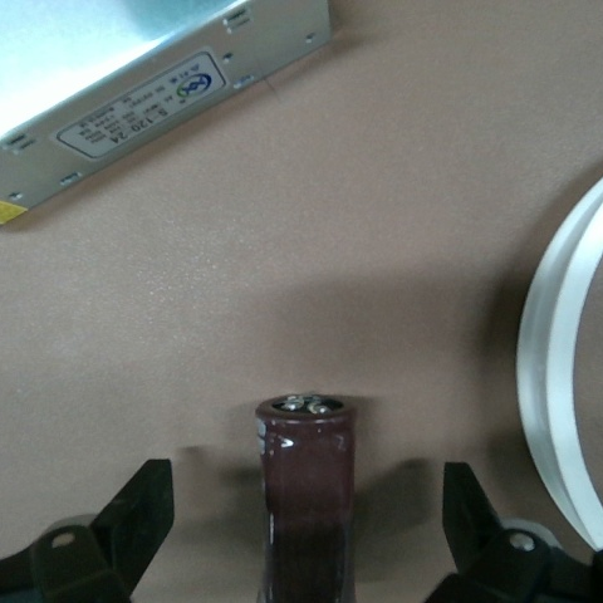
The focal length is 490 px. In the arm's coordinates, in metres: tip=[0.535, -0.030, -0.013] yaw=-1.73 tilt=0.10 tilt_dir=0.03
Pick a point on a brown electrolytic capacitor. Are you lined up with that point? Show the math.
Brown electrolytic capacitor: at (304, 430)
Where the gripper would land: (307, 491)
Error right in the image ≈ 0.002 m
Error up in the image ≈ 0.029 m
Image right, in the arm's axes = (cos(yaw), sin(yaw)) = (cos(-1.73), sin(-1.73)) = (-0.159, -0.987)
Image up, in the arm's axes = (-sin(yaw), cos(yaw)) = (0.987, -0.159)
Move = error right * image right + error up * image up = 0.002 * (-0.159, -0.987) + 0.029 * (0.987, -0.159) = (0.028, -0.007) m
New position = tip + move = (0.535, -0.030) + (0.028, -0.007) = (0.563, -0.037) m
Distance to move = sqrt(0.028^2 + (-0.007)^2) = 0.029 m
Lined up (within 0.02 m)? 0.029 >= 0.02, so no
